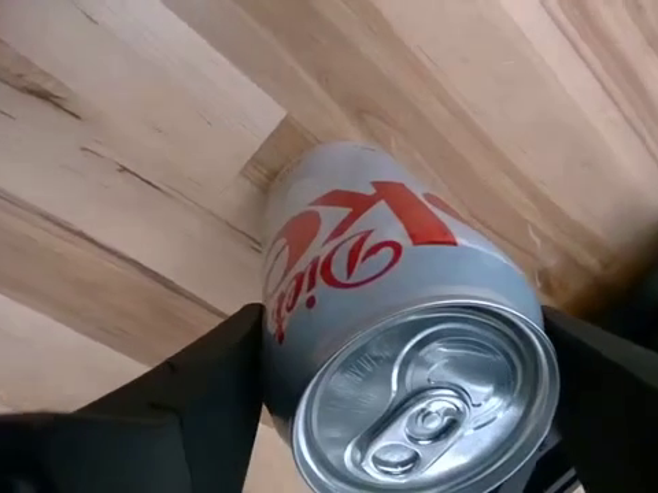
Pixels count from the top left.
(1) The silver Diet Coke can at pixel x=400, y=341 is how far from the camera? Use centimetres. Round it. Number only.
Solution: 8
(2) What's the depth to the spot at pixel x=525, y=415? Use centimetres. Round it. Number only.
Solution: 9
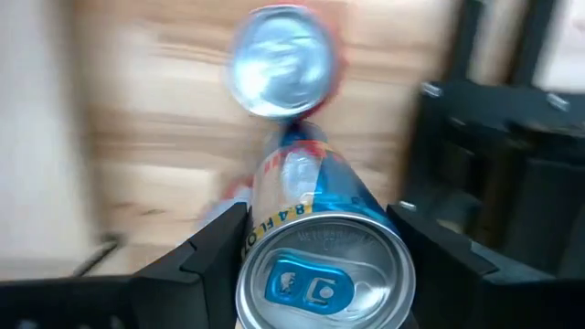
(3) The blue-and-silver can at pixel x=319, y=265 is how far from the camera? Use centimetres. Round it. Number only.
Solution: 8
(4) What's the depth to the spot at pixel x=382, y=125? Use centimetres. Round it. Number only.
Solution: 28
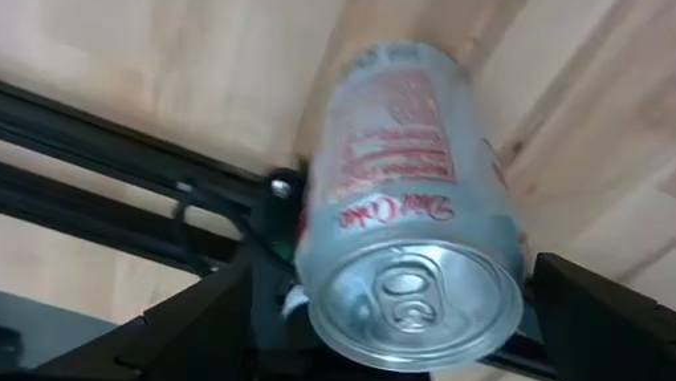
(5) The spot at pixel x=520, y=37 is how far from the camera? Use centimetres. Round it. Number only.
Solution: 19
(6) What's the depth to the silver Diet Coke can at pixel x=408, y=217? Use centimetres. Round it. Number only.
Solution: 10
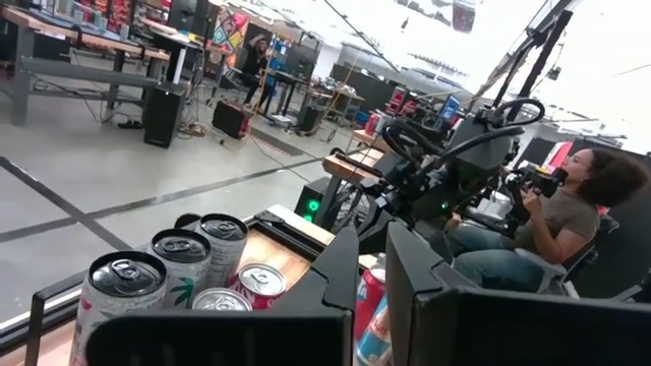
(7) The spot at pixel x=146, y=174 is how far from the camera? Use centimetres. Round it. Number only.
Solution: 282
(8) What's the depth to the spot at pixel x=94, y=211? Use centimetres. Round it. Number only.
Solution: 208
